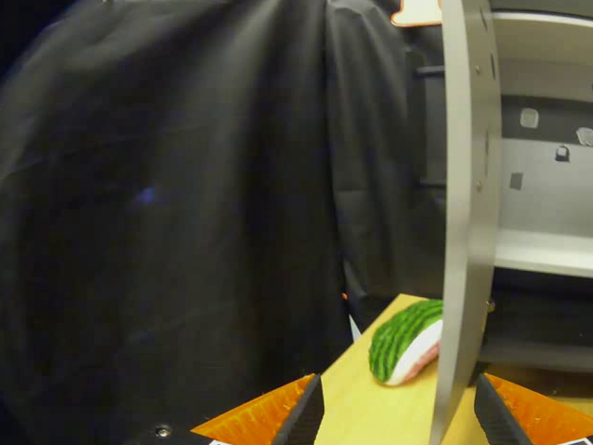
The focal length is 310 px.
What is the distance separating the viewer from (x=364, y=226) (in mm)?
770

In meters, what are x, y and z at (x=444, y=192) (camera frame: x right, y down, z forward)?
(0.345, -0.087, 0.649)

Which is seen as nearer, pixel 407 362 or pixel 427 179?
pixel 407 362

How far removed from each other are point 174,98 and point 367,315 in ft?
2.657

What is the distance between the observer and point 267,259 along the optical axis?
65.4cm

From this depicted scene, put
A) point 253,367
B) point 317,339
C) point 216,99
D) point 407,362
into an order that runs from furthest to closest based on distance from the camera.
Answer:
point 317,339, point 253,367, point 216,99, point 407,362

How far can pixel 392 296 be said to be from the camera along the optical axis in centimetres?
80.3

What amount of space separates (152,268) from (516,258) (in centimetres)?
59.4

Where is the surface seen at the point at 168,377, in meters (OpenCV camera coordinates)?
(-0.284, 0.322, 0.494)

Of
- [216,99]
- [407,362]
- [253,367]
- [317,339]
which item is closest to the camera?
[407,362]

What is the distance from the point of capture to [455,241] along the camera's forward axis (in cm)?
17.2

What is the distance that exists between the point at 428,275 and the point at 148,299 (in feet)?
2.193

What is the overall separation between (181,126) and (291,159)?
0.277m

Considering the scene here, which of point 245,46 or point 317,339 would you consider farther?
point 317,339

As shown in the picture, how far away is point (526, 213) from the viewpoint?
51.4 centimetres

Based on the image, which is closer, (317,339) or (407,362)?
(407,362)

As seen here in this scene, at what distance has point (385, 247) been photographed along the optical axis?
30.43 inches

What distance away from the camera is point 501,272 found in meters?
0.570

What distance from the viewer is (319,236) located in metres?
0.758

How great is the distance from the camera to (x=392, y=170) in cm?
70.7

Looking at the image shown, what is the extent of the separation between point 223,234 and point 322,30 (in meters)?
0.658

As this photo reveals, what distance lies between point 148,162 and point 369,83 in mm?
545

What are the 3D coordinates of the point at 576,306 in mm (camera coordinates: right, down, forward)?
(579, 197, 409)
